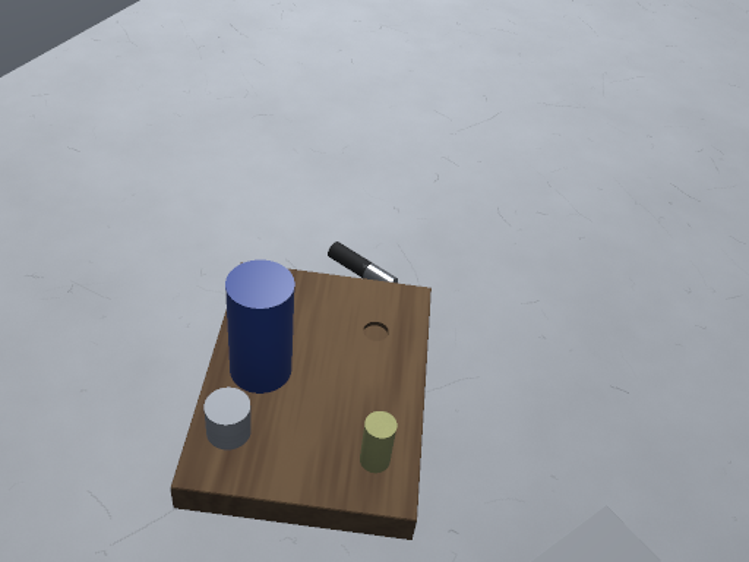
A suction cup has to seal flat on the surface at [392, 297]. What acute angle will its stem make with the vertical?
0 degrees
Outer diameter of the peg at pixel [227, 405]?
2 centimetres
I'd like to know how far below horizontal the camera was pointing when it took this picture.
45 degrees
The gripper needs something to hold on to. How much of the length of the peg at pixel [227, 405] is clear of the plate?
2 centimetres
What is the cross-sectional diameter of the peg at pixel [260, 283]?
3 centimetres
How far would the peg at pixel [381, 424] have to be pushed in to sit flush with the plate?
3 centimetres
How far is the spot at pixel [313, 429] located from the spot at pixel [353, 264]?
12 centimetres
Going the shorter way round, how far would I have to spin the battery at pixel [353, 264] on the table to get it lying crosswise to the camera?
38 degrees
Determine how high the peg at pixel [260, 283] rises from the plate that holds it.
6 centimetres
